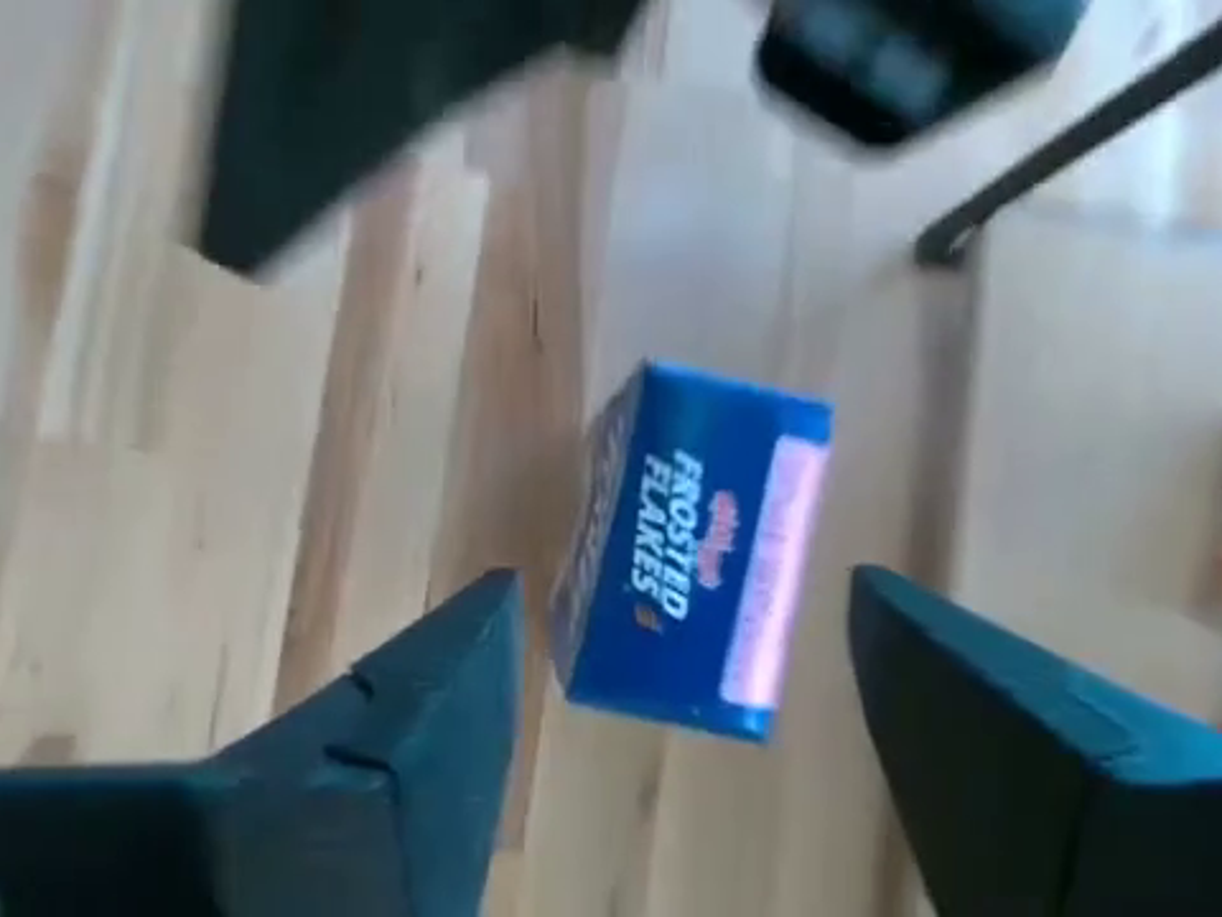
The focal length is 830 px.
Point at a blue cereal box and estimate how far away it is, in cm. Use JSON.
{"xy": [696, 554], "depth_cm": 16.3}
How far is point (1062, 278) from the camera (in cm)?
26.1
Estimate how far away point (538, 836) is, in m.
0.271
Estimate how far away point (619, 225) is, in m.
0.289
